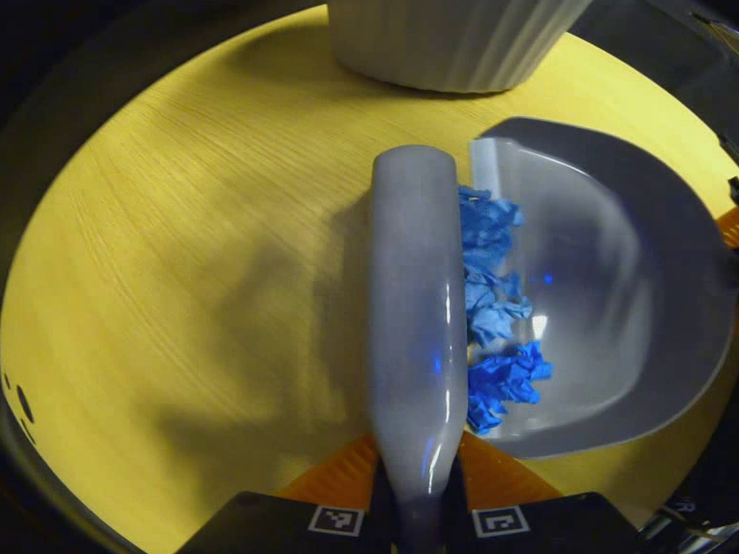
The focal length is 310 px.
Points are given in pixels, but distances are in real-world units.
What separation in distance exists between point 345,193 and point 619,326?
208 millimetres

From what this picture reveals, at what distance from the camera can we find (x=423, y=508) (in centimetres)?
7.9

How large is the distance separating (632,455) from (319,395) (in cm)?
24.6

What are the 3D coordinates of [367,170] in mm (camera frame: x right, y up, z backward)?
(-3, 75, -181)

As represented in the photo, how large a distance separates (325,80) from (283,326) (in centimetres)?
21.4

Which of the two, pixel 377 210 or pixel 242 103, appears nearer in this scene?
pixel 377 210

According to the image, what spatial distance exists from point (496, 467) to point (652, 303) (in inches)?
7.43

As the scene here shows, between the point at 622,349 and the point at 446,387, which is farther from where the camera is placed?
the point at 622,349

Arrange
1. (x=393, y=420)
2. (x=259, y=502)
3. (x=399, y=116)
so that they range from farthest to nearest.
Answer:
(x=399, y=116) > (x=393, y=420) > (x=259, y=502)

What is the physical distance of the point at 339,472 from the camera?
93 millimetres

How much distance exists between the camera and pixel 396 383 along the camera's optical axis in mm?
98

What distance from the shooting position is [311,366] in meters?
0.16

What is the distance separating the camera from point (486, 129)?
0.619 ft

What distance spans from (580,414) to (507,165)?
197 mm

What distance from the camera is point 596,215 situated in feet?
0.56

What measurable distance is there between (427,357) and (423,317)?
0.02 metres

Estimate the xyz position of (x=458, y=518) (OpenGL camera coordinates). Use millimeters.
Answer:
(22, -80, -60)

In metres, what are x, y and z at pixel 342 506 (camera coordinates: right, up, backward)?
(-0.013, -0.081, -0.071)

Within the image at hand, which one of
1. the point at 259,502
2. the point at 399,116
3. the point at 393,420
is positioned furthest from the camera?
the point at 399,116

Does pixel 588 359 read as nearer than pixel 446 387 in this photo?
No

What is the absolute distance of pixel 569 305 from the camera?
16.0cm

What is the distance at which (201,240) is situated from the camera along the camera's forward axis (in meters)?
0.17

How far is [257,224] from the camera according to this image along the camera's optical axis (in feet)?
0.57
